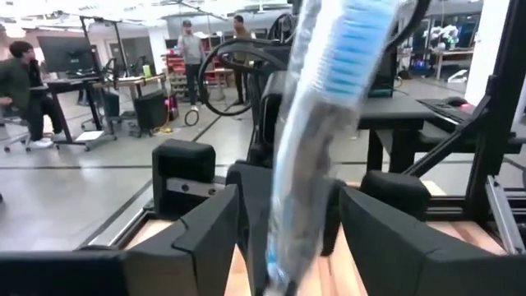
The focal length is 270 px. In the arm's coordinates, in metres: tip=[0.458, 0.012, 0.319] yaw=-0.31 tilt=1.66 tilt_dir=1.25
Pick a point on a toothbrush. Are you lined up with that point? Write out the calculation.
Toothbrush: at (320, 123)
Going straight down, the gripper lands at: (290, 247)
Gap right in the picture ≈ 0.010 m
Gap up in the picture ≈ -0.008 m (as if seen from straight overhead; perspective puts the point's pixel above the landing spot)
Picture right, in the arm's axes = (cos(yaw), sin(yaw)) = (cos(-0.31), sin(-0.31)) = (0.952, -0.305)
Picture up, in the arm's axes = (-sin(yaw), cos(yaw)) = (0.305, 0.952)
Move = gap right × picture right + gap up × picture up = 0.010 × (0.952, -0.305) + (-0.008) × (0.305, 0.952) = (0.007, -0.011) m
Target = tip + move = (0.458, 0.012) + (0.007, -0.011) = (0.465, 0.001) m
Distance to move = √(0.007² + (-0.011)²) = 0.013 m
Lined up (within 0.02 m)? 0.013 < 0.02, so yes
